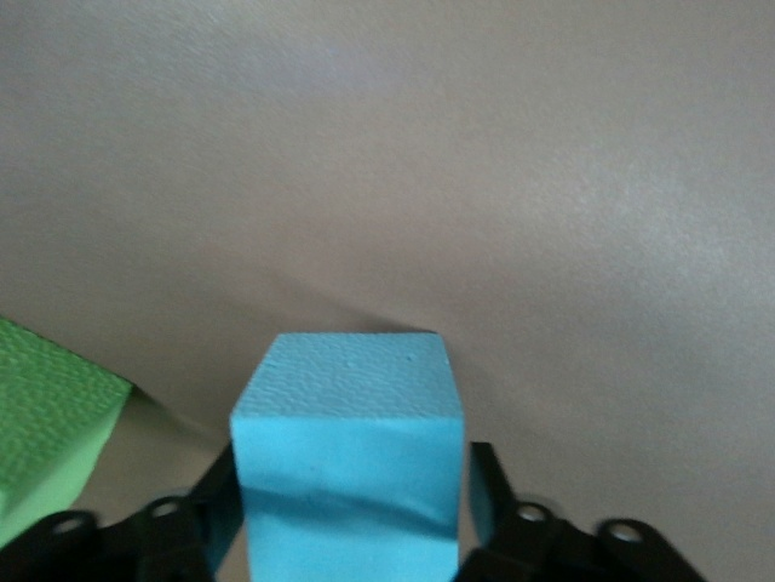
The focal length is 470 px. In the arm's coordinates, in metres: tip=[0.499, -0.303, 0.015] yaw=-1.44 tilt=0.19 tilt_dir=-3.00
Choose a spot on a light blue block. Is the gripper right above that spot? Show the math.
Light blue block: at (349, 458)
Spot straight below the gripper: (361, 473)
Offset right in the image ≈ 0.000 m
Offset up in the image ≈ 0.033 m
Image right, in the arm's axes = (cos(yaw), sin(yaw)) = (cos(-1.44), sin(-1.44)) = (0.130, -0.991)
Image up, in the arm's axes = (-sin(yaw), cos(yaw)) = (0.991, 0.130)
Move = offset right × image right + offset up × image up = 0.000 × (0.130, -0.991) + 0.033 × (0.991, 0.130) = (0.033, 0.004) m
Goal = tip + move = (0.499, -0.303) + (0.033, 0.004) = (0.532, -0.299) m
Length of the move = √(0.033² + 0.004²) = 0.033 m
Lined up (within 0.02 m)? 0.033 ≥ 0.02, so no
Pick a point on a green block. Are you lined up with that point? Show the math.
Green block: at (49, 431)
Spot straight below the gripper: (361, 473)
Offset right in the image ≈ -0.095 m
Offset up in the image ≈ 0.028 m
Image right, in the arm's axes = (cos(yaw), sin(yaw)) = (cos(-1.44), sin(-1.44)) = (0.130, -0.991)
Image up, in the arm's axes = (-sin(yaw), cos(yaw)) = (0.991, 0.130)
Move = offset right × image right + offset up × image up = -0.095 × (0.130, -0.991) + 0.028 × (0.991, 0.130) = (0.015, 0.098) m
Goal = tip + move = (0.499, -0.303) + (0.015, 0.098) = (0.514, -0.205) m
Length of the move = √(0.015² + 0.098²) = 0.099 m
Lined up (within 0.02 m)? 0.099 ≥ 0.02, so no
